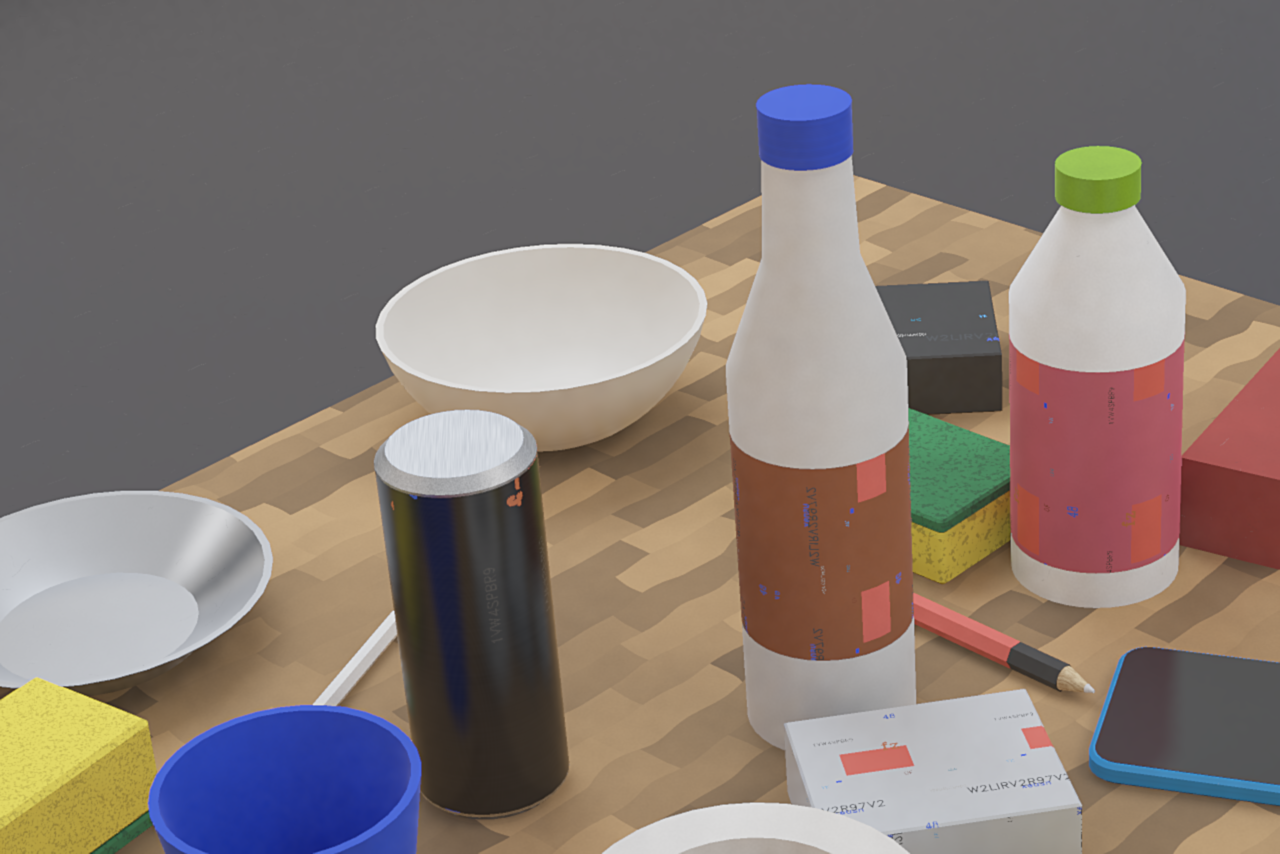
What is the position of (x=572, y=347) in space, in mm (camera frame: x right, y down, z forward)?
(-30, -35, 1211)

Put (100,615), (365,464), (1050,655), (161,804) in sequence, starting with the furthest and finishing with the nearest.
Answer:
(365,464) → (100,615) → (1050,655) → (161,804)

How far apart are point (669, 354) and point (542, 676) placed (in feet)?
0.79

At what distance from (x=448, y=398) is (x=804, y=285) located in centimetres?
27.4

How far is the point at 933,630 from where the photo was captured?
3.291 feet

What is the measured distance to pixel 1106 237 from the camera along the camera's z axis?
3.146ft

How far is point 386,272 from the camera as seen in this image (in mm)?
2795

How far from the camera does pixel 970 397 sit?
1.15 m

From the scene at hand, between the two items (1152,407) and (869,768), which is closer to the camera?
(869,768)

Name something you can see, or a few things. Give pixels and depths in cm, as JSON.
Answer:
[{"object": "box", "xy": [941, 776], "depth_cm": 87.9}]

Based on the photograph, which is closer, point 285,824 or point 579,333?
point 285,824

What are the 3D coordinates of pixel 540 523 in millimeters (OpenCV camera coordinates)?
(-32, 32, 888)

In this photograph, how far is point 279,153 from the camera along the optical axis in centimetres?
309.9

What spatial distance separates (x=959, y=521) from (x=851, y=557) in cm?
13.2

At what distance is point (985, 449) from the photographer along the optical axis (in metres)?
1.06

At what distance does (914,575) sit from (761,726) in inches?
4.70

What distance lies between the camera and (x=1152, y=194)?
2.83 metres

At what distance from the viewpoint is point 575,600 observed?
41.12 inches
